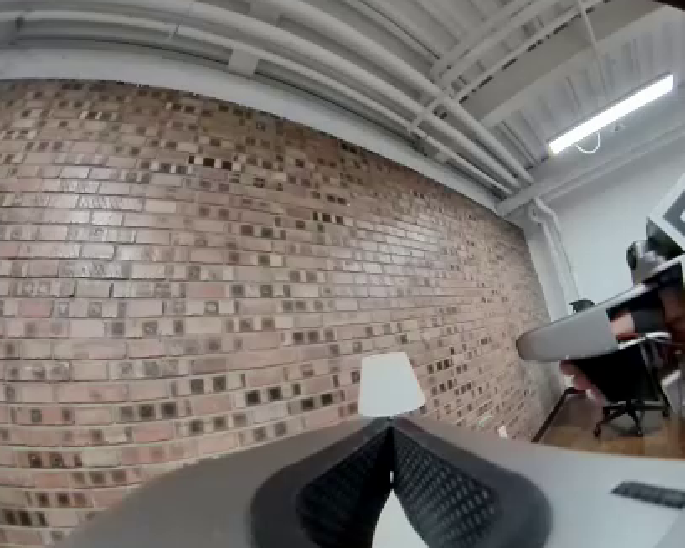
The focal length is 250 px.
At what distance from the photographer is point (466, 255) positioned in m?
1.718

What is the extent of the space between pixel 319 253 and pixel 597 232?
305.2 centimetres

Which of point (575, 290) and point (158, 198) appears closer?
point (158, 198)

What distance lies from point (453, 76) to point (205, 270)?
5.475ft

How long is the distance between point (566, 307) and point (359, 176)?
2.937 metres

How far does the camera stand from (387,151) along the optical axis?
159.2cm

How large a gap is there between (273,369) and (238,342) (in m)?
0.145

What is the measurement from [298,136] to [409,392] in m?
1.255

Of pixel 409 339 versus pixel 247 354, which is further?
pixel 409 339

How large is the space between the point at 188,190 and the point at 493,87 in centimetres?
204.8

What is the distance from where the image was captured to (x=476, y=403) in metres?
1.270

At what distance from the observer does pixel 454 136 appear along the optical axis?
1546mm

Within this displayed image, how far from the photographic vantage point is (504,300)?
1.874m

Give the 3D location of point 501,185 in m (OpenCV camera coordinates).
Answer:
(1.539, -0.910, 2.150)

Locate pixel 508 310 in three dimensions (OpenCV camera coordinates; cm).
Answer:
(140.3, 30.1, 185.8)

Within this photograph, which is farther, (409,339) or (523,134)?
(523,134)

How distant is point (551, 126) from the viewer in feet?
5.959

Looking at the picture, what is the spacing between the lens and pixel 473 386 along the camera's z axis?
130.2 cm

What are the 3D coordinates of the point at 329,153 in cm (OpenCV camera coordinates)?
(-8.0, -64.3, 130.0)

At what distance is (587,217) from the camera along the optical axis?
2067mm

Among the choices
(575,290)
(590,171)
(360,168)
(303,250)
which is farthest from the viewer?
(575,290)

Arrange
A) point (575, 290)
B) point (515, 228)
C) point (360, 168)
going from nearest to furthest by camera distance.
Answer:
point (360, 168)
point (575, 290)
point (515, 228)

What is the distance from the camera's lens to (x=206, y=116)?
3.203ft
